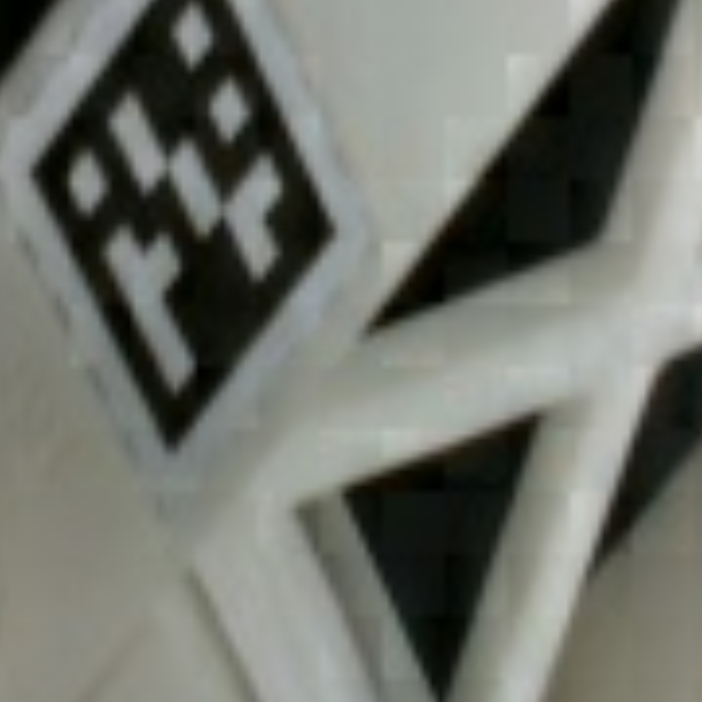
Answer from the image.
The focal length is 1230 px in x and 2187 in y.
What's the depth of point (588, 487) in this frame?
12.7 cm.
Estimate the distance from the camera to point (206, 666).
12.1 cm.
How far away does point (620, 128) sit from the point where this was shot?
14.0 cm.
depth of point (19, 144)
10.9 cm.
Estimate how far from the lens point (261, 175) is.
11.1 cm.
